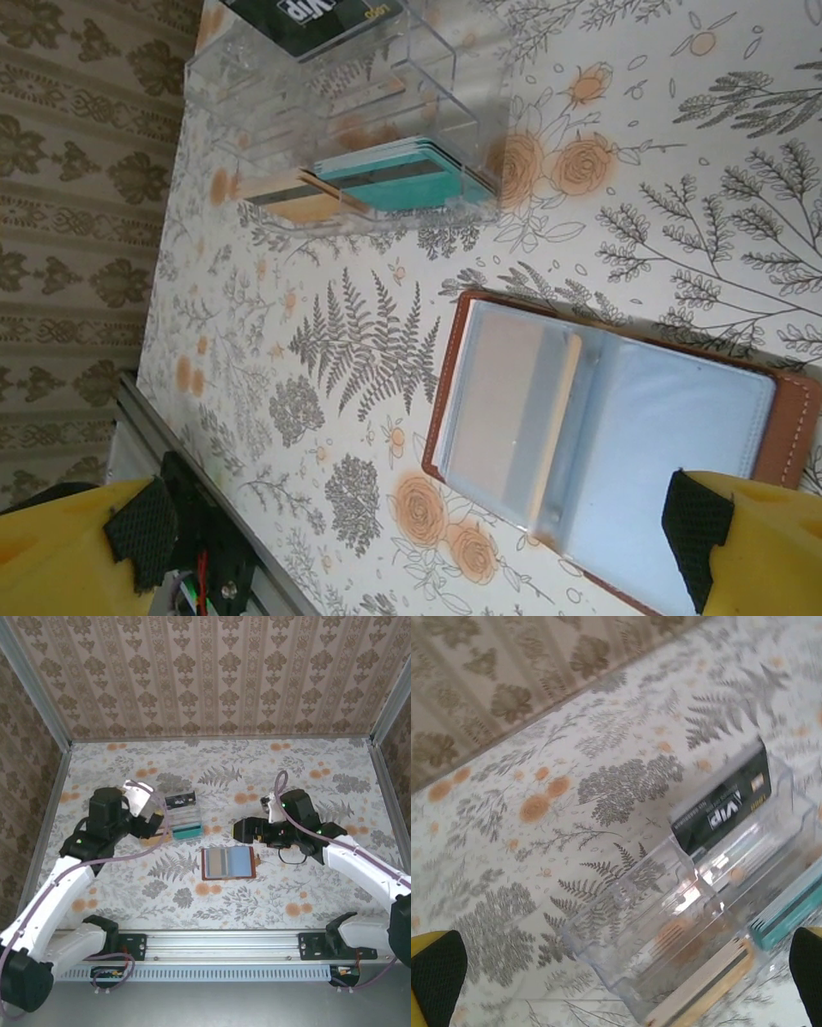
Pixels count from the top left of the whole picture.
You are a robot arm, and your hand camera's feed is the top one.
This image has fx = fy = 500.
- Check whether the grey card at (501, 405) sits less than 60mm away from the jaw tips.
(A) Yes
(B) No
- (B)
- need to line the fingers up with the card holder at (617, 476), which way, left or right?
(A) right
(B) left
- (A)
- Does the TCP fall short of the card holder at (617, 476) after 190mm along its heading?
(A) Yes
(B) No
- (B)
